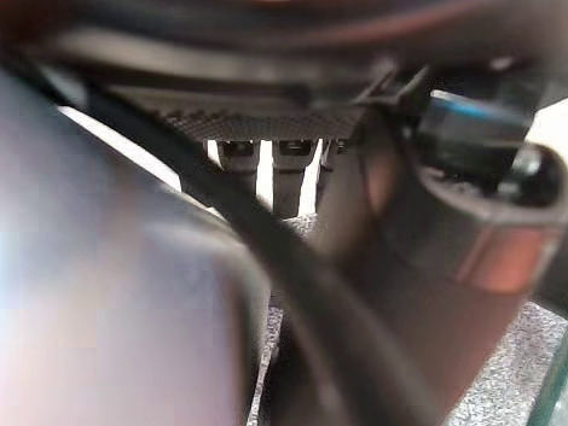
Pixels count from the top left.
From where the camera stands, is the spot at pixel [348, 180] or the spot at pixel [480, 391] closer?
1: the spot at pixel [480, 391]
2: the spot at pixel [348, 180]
2

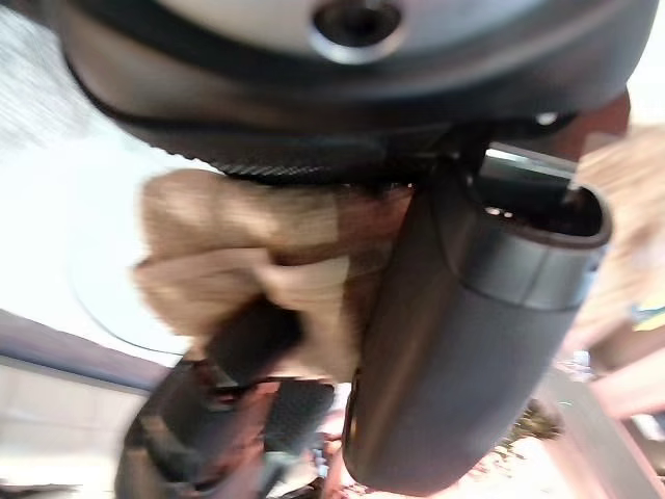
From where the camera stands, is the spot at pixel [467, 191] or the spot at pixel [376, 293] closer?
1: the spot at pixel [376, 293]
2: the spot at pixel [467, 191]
2

